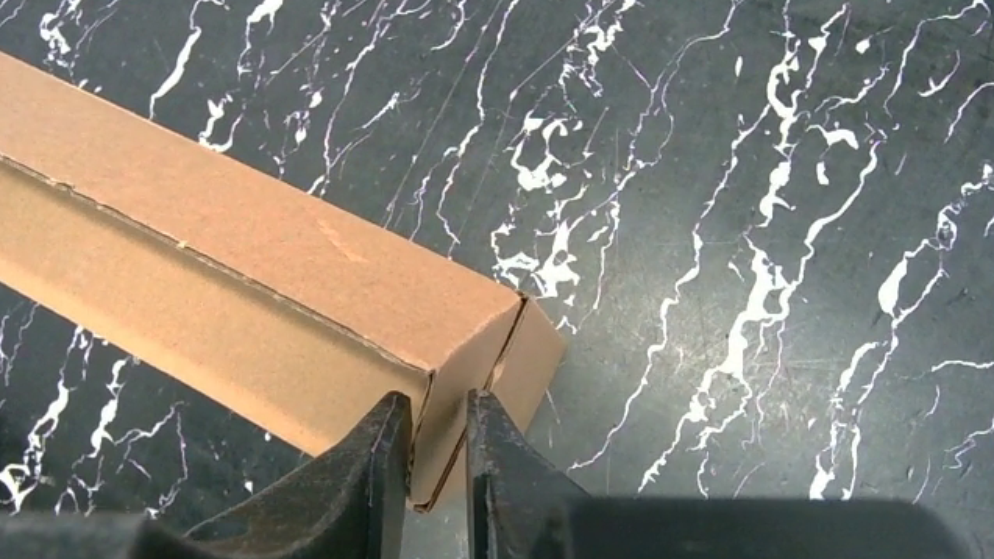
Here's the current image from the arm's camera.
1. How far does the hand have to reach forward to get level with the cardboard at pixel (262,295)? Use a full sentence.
Counting only the direction the gripper points, the cardboard at pixel (262,295) is ahead of the jaw tips by 3.6cm.
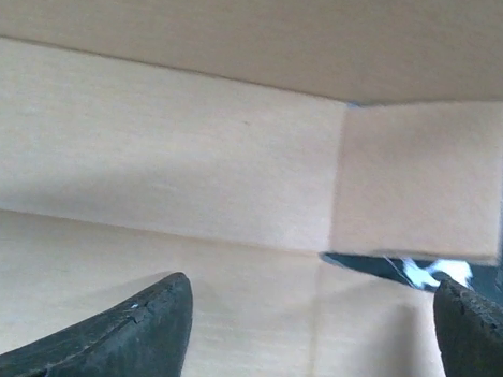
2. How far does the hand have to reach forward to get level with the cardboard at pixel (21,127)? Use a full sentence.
Counting only the direction the gripper points, the cardboard at pixel (21,127) is ahead of the jaw tips by 4.4cm.
